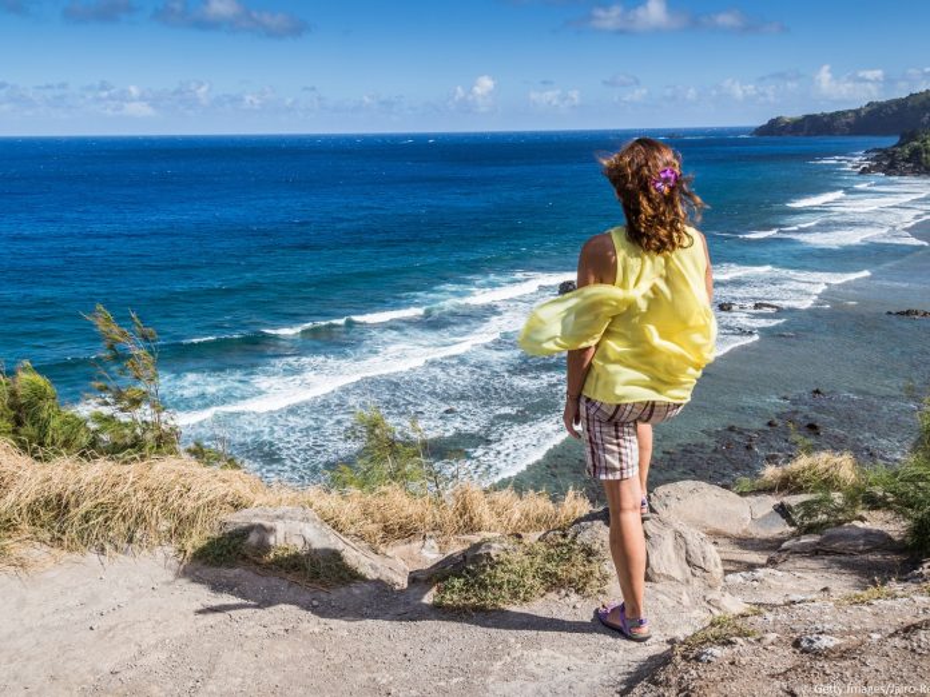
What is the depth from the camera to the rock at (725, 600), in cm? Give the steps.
Opposite edges: (706, 593), (744, 612)
Real size across the view ≈ 25.4 cm
Size in the image = √((744 − 706)² + (612 − 593)²) = 42 px
Focal length ≈ 820 px
Distance = focal length × real size / size in the image = 820 × 25.4 / 42 = 495.9 cm
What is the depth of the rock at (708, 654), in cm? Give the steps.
Opposite edges: (696, 657), (723, 652)
Real size across the view ≈ 12.4 cm
Size in the image = √((723 − 696)² + (657 − 652)²) = 27 px
Distance = focal length × real size / size in the image = 820 × 12.4 / 27 = 376.6 cm
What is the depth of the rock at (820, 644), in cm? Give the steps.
Opposite edges: (794, 643), (841, 643)
Real size across the view ≈ 21.2 cm
Size in the image = 841 − 794 = 47 px
Distance = focal length × real size / size in the image = 820 × 21.2 / 47 = 369.9 cm
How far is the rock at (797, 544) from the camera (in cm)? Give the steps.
Opposite edges: (778, 551), (821, 536)
Real size across the view ≈ 39.7 cm
Size in the image = √((821 − 778)² + (551 − 536)²) = 46 px
Distance = focal length × real size / size in the image = 820 × 39.7 / 46 = 707.7 cm
